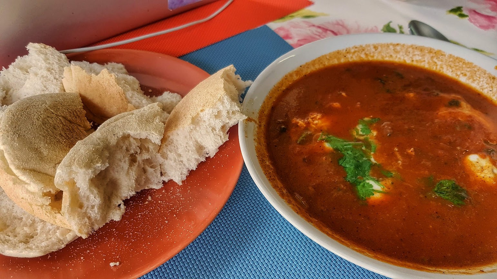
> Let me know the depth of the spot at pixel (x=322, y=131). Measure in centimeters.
27.3cm
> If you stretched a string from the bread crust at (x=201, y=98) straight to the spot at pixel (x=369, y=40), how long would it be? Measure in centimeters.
14.6cm
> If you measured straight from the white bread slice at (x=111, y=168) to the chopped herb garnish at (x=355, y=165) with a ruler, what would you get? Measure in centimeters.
15.6cm
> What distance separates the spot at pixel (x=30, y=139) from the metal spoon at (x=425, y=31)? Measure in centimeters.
34.1cm
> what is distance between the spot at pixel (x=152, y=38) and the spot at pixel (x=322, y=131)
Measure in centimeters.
21.2cm
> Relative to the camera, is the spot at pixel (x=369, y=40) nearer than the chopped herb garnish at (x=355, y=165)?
Nope
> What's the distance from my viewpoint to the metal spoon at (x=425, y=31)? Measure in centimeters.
37.3cm
